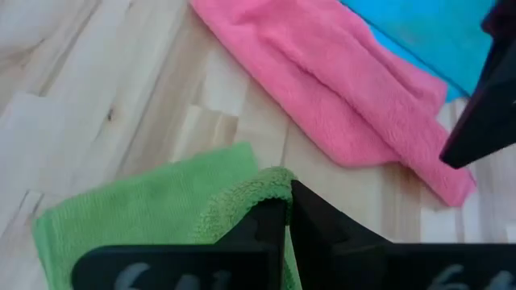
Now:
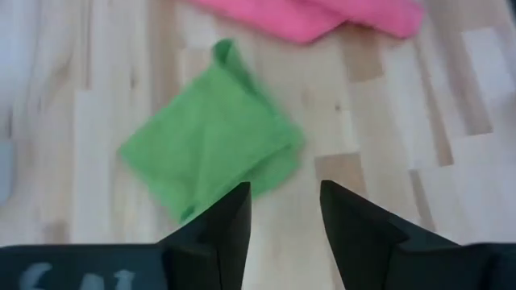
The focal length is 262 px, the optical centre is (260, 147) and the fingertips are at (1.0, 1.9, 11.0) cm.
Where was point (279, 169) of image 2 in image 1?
out of view
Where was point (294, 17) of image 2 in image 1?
[344, 130]
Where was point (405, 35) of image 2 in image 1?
[451, 204]
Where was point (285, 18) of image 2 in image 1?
[334, 128]
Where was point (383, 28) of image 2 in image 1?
[432, 188]
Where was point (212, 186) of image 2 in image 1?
out of view
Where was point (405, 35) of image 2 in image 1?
[451, 205]
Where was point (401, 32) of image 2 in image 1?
[449, 201]
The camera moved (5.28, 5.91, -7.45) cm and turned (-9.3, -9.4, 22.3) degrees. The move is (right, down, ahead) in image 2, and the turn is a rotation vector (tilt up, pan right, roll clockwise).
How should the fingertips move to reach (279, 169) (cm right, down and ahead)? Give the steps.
In image 1: out of view, so can't triangulate
Depth ≈ 26.4 cm
Right of the camera = (x − centre x) × depth / focal length = (279 − 260) × 26.4 / 262 = 1.9 cm
Down from the camera = (y − centre y) × depth / focal length = (169 − 147) × 26.4 / 262 = 2.2 cm
From the fingertips = (right, down, depth) − fingertips = (1.9, 2.2, 26.4) − (1.0, 1.9, 11.0) = (0.9, 0.3, 15.4) cm
Would the fingertips close on that exact spot? no
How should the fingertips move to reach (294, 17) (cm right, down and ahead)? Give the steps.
In image 1: (344, 130)
Lens distortion: small
Without the rotation = (344, 130) rotated by (9.3, 9.4, -22.3) degrees = (374, 42)
Shift in x = 374 − 294 = 80 px
Pixels from centre = 374 − 260 = 114 px
Depth = (focal length × move right − pixels from centre × move ahead) / shift = (262 × 5.28 − 114 × (-7.45)) / 80 = (1383.36 − (-849.3)) / 80 = 2232.66 / 80 = 27.9 cm
Right of the camera ≈ 3.7 cm
Down from the camera ≈ -14.0 cm
From the fingertips = (right, down, depth) − fingertips = (3.7, -14.0, 27.9) − (1.0, 1.9, 11.0) = (2.7, -15.9, 16.9) cm
Would the fingertips close on that exact spot? no
